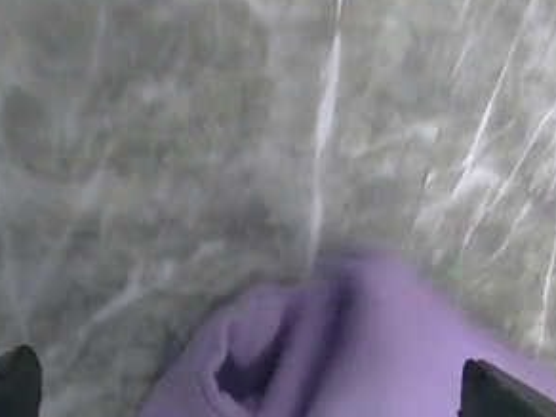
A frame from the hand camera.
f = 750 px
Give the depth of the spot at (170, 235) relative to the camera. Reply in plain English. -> Along the camera's viewing axis, the spot at (170, 235) is 7.9 inches out.
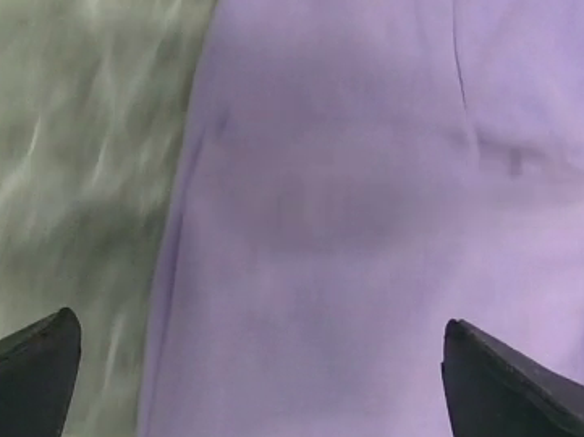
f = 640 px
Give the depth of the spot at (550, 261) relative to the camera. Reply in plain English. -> Along the camera's viewing axis, the spot at (550, 261) is 11.6 inches out.
